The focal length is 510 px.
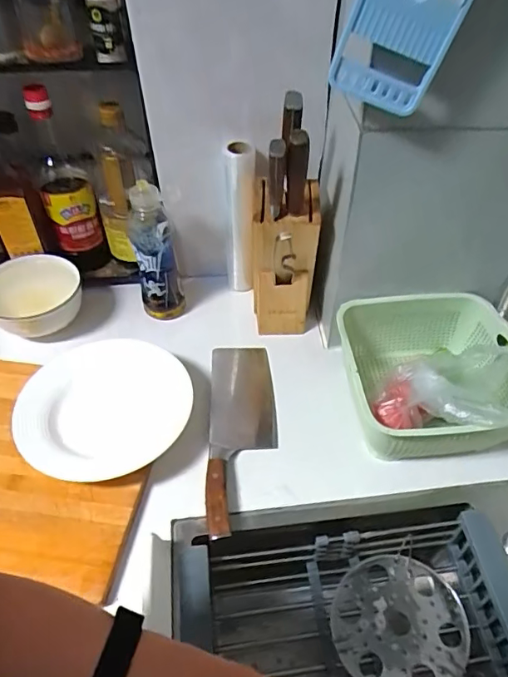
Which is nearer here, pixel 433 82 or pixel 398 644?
pixel 433 82

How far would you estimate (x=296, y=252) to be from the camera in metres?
0.70

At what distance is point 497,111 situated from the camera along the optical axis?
54.5 centimetres

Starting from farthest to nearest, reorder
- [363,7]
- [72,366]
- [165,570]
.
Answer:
[72,366] > [165,570] > [363,7]

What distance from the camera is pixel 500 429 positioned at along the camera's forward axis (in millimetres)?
574

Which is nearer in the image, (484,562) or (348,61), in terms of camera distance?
(348,61)

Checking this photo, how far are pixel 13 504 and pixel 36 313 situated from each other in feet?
0.89

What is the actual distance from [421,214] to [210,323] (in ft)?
1.26

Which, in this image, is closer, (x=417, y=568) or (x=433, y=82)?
(x=433, y=82)

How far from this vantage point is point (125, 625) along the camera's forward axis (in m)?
0.36

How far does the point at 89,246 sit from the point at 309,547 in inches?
23.84

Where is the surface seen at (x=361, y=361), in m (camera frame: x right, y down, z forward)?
(0.165, 0.035, 0.766)

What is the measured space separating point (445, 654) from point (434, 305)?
456 mm

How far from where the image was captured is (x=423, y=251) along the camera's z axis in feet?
2.33

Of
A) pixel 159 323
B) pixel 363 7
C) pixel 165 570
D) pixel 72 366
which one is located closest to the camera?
pixel 363 7

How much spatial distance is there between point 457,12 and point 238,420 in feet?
1.69

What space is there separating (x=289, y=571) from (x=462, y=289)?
1.547 ft

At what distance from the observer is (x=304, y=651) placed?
576 mm

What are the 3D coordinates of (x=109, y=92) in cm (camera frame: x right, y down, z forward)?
(-20.2, -34.4, 74.5)

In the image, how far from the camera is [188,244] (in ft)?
2.81

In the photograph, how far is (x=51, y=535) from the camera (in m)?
0.59

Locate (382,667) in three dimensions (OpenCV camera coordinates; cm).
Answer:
(14.9, 38.2, 55.8)

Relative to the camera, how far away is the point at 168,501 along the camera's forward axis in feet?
2.05
